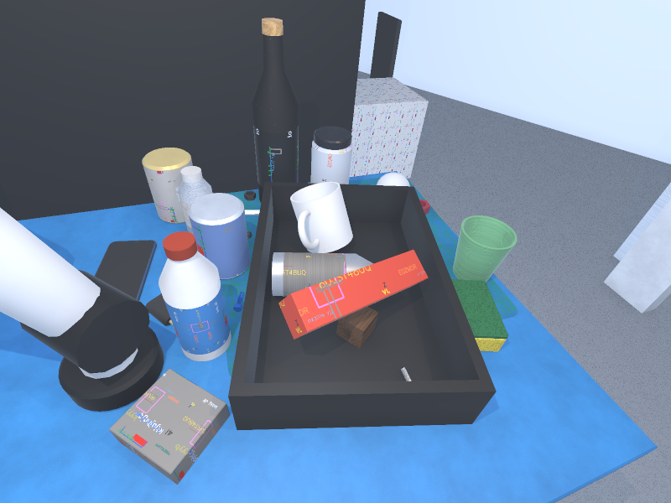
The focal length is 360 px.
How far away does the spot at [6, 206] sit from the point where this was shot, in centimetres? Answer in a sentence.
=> Judging by eye, the spot at [6, 206] is 86.2cm from the camera.
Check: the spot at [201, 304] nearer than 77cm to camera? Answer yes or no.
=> yes
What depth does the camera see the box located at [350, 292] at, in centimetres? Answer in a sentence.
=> The camera depth at the box located at [350, 292] is 42.0cm.
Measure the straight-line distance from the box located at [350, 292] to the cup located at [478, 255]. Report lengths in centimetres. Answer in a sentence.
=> The vector from the box located at [350, 292] to the cup located at [478, 255] has a length of 22.1cm.
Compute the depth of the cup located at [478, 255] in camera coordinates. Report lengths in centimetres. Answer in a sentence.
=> Measured from the camera, the cup located at [478, 255] is 52.6cm away.
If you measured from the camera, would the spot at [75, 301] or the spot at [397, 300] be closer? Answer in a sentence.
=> Of the two, the spot at [75, 301] and the spot at [397, 300], the one nearest the camera is the spot at [75, 301].
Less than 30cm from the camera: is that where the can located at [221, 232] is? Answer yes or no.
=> no
